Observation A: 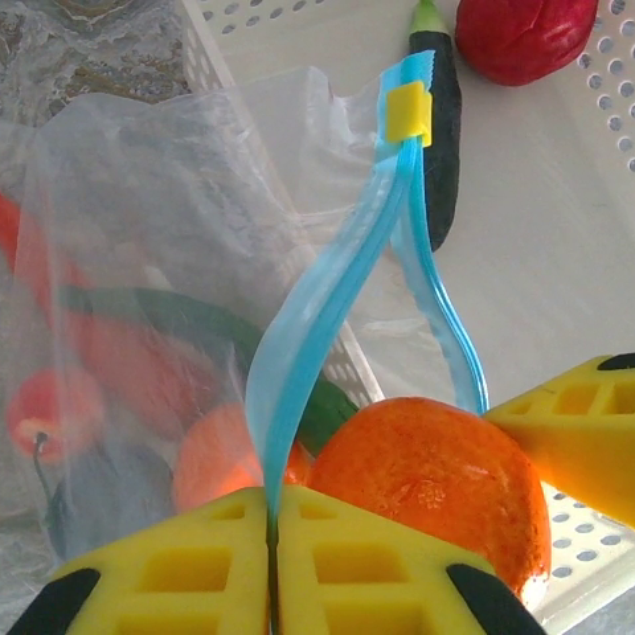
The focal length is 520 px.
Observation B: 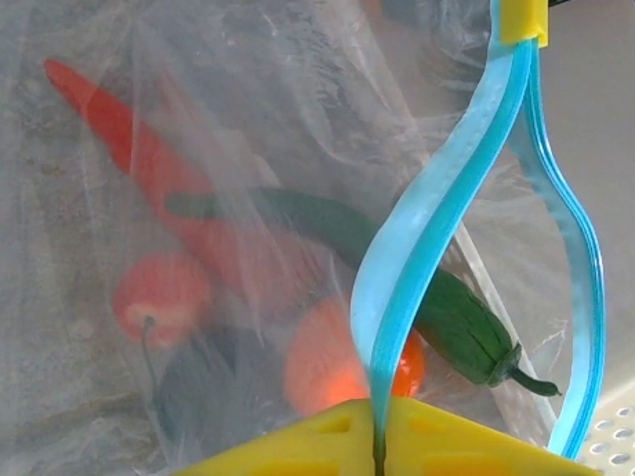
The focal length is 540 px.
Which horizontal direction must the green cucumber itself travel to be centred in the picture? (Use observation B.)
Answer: left
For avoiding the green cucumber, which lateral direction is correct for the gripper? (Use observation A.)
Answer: right
